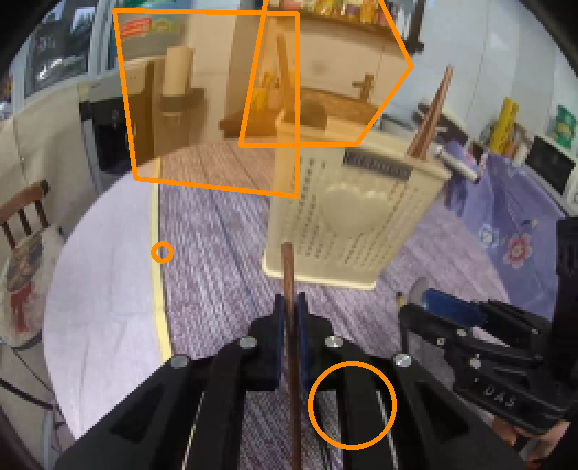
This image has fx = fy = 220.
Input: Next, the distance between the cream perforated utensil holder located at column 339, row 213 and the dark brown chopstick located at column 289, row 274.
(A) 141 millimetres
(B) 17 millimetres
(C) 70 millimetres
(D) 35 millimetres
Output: C
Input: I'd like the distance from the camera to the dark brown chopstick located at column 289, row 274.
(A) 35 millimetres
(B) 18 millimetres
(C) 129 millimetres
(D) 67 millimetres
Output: C
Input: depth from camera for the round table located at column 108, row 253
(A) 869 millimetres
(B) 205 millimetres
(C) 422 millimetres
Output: B
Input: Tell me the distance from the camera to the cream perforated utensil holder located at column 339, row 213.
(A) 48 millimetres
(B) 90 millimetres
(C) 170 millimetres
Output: C
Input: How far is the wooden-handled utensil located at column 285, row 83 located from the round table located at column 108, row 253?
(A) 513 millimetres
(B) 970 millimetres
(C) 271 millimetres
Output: C
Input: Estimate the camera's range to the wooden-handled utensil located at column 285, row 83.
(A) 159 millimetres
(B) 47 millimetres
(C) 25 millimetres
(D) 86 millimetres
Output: A
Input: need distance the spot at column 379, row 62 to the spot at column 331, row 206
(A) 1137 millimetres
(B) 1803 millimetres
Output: A
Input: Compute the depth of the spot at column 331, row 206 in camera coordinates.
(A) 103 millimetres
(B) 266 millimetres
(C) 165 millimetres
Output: C
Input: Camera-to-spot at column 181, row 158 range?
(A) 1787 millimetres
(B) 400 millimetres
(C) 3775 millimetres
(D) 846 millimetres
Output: B
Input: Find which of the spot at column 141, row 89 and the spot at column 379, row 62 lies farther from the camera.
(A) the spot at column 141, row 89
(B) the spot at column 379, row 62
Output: B
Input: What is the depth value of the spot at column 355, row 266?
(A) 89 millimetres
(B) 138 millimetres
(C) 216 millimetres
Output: C
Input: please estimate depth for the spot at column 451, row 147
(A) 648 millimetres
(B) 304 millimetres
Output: A
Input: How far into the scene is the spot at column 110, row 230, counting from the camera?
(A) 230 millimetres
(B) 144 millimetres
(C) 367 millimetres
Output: A
